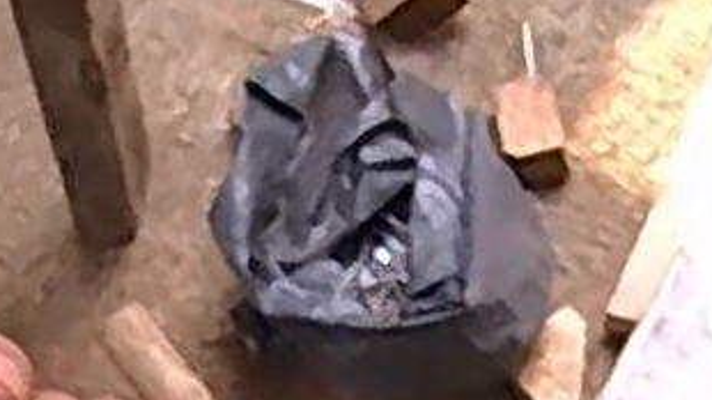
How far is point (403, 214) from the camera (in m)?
0.895
